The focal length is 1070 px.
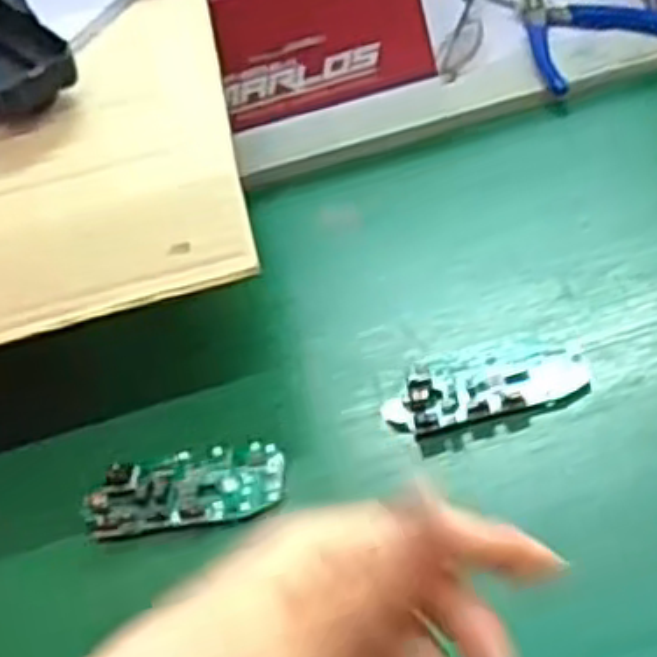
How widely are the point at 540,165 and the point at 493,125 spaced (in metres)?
0.053

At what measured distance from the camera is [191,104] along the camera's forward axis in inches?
23.33

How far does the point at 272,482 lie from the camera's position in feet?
1.663

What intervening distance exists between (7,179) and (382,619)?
392 millimetres

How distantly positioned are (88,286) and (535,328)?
0.721ft

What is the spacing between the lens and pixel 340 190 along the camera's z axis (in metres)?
0.671

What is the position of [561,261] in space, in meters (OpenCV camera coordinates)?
(0.127, -0.036, 0.581)

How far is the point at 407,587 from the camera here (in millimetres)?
272

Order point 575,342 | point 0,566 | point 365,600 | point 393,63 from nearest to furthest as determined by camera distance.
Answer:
point 365,600
point 575,342
point 0,566
point 393,63

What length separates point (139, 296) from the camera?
53.3 centimetres

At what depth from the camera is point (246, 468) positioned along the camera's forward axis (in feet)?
1.691

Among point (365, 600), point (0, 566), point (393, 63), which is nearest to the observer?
point (365, 600)

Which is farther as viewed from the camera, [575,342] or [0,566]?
[0,566]

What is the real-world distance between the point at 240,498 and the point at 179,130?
0.654 feet

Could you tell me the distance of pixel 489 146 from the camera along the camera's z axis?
0.677 m

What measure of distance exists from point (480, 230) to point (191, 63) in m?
0.183

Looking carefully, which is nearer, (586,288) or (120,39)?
(586,288)

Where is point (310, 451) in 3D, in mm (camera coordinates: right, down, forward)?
(-8, 59, 515)

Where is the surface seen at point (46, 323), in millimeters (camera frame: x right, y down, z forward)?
(-131, -1, 531)

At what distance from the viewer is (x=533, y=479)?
0.485 meters

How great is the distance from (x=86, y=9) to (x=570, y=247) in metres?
0.323

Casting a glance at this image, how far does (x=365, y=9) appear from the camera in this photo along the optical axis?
27.79 inches
